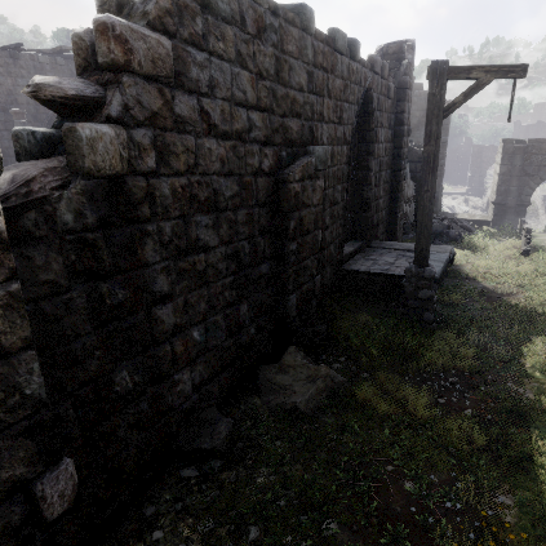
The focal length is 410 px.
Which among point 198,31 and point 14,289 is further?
point 198,31

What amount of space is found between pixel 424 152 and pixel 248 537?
6.42m

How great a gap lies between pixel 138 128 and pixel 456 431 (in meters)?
4.73

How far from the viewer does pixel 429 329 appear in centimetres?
750

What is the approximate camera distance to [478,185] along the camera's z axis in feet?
171

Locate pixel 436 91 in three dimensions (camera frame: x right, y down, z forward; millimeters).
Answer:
(2801, -3077, 6828)

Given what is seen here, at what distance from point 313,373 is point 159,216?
3157 millimetres

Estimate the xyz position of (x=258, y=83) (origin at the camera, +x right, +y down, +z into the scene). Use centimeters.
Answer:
(-15, -246, 556)

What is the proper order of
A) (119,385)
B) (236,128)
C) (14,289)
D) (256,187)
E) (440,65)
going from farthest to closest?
(440,65) → (256,187) → (236,128) → (119,385) → (14,289)

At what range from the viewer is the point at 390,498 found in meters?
4.02

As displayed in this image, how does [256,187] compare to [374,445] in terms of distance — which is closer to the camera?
[374,445]

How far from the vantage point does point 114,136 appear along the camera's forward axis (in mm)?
3546

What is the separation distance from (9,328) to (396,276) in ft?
27.0

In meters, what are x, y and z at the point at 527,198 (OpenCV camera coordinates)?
(15.74, -4.63, 23.90)

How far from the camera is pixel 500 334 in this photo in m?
7.33

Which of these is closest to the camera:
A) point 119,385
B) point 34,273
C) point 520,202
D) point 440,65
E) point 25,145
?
point 34,273

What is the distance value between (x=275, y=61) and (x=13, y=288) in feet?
15.4

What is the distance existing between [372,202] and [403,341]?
641 centimetres

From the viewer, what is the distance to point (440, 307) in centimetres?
901

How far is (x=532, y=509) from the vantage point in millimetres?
3611

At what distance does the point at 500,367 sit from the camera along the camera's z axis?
6.33 m

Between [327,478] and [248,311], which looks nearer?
[327,478]

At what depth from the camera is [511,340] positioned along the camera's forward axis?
719cm
